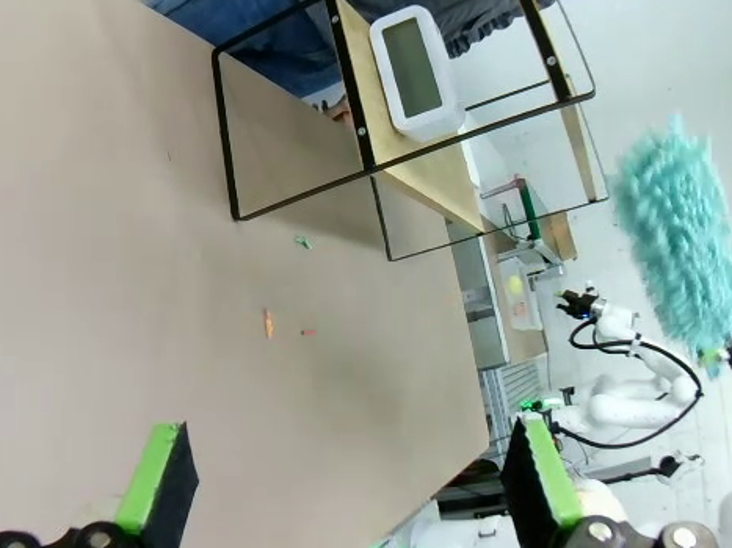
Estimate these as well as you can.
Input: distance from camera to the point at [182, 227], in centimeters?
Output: Roughly 48.2 centimeters from the viewpoint.
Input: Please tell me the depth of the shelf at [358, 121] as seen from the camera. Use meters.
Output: Its depth is about 0.501 meters.
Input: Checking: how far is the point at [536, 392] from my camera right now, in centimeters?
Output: Roughly 274.2 centimeters.
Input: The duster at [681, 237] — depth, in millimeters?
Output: Close to 459 millimeters.
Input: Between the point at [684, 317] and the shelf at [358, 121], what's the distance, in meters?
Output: My estimate is 0.373 meters.
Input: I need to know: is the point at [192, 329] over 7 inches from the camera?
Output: yes
